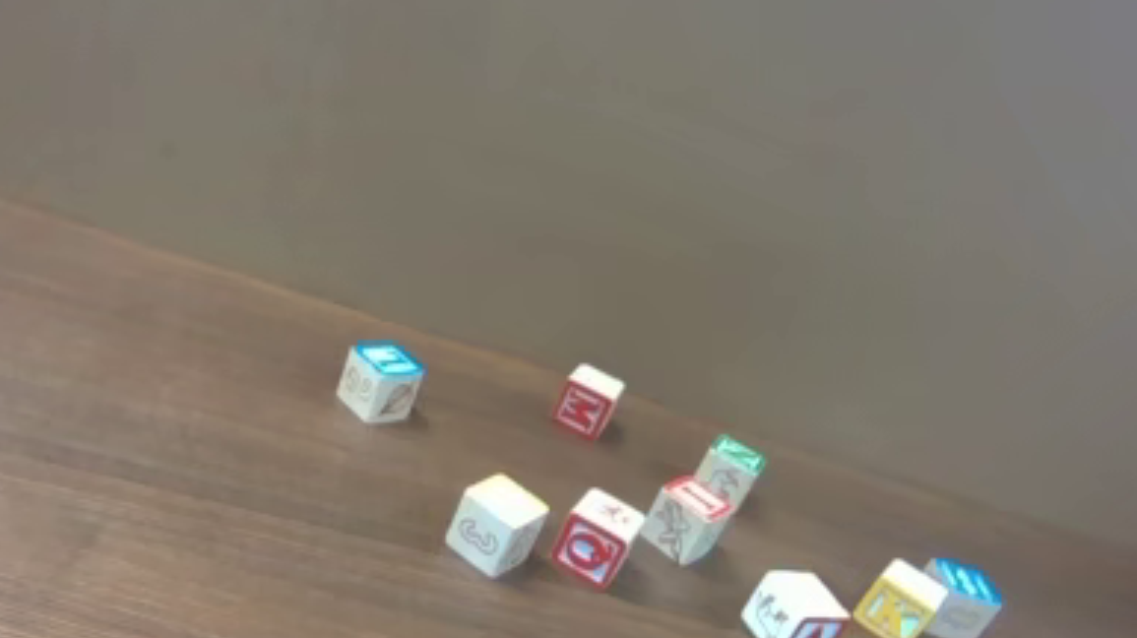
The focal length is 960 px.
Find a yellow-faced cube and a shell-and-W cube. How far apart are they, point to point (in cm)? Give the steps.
Yellow-faced cube: pixel (905, 601), depth ~ 47.5 cm
Shell-and-W cube: pixel (379, 385), depth ~ 49.4 cm
Difference in the image plane ~ 28.4 cm
Depth difference = 49.4 - 47.5 = 1.9 cm
Distance = sqrt(difference in the image plane**2 + depth difference**2) = sqrt(28.4**2 + 1.9**2) = 28.5 cm
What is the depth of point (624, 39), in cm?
54.5
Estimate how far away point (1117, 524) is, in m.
0.691
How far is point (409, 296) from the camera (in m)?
0.624
